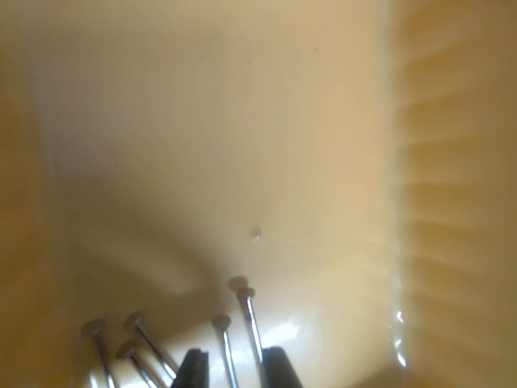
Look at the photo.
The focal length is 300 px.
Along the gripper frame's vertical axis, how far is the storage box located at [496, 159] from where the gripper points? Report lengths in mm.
53 millimeters up in the tool frame.

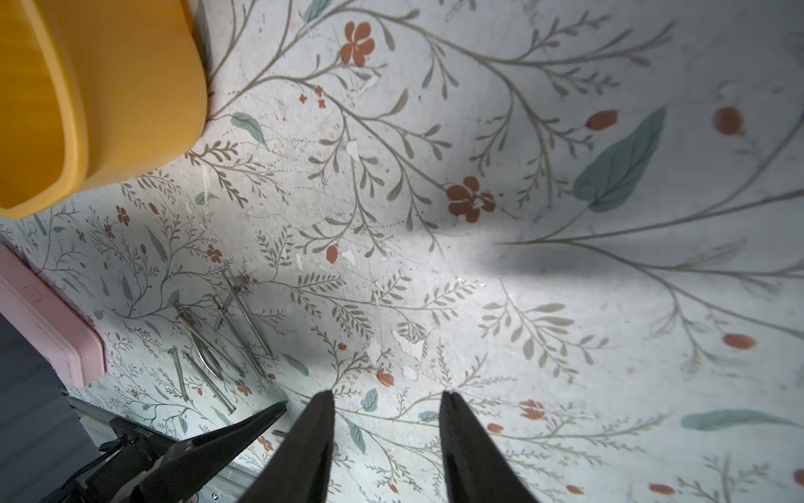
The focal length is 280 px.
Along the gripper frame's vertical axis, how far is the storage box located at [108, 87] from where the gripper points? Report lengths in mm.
90 millimeters up in the tool frame.

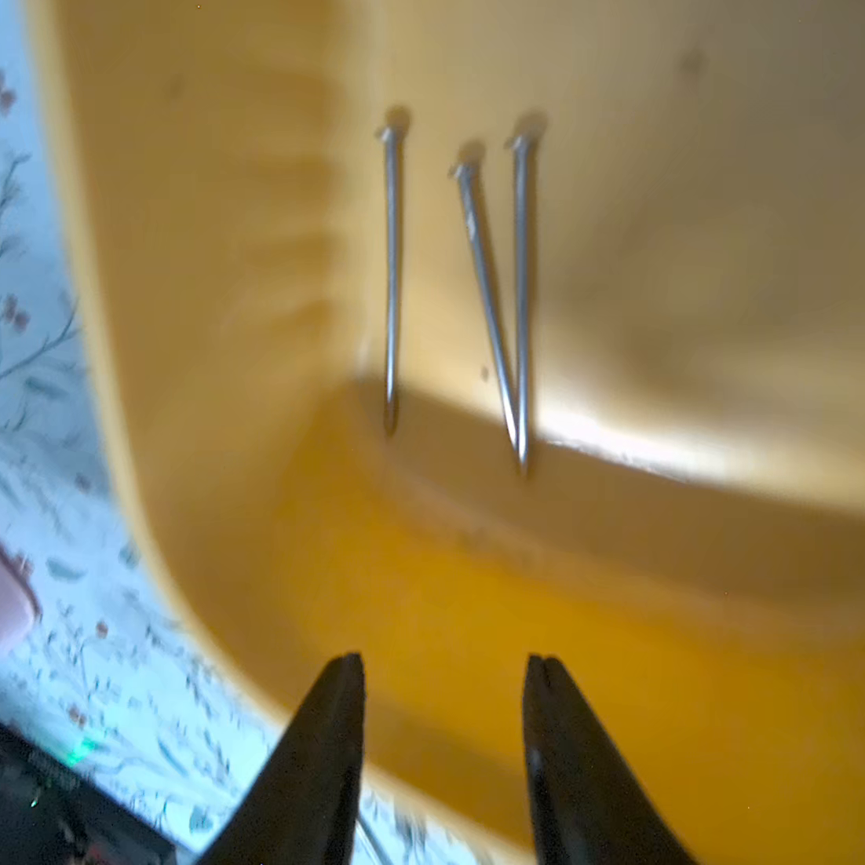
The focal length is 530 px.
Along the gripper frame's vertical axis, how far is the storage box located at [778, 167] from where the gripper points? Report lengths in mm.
78 millimeters up in the tool frame.

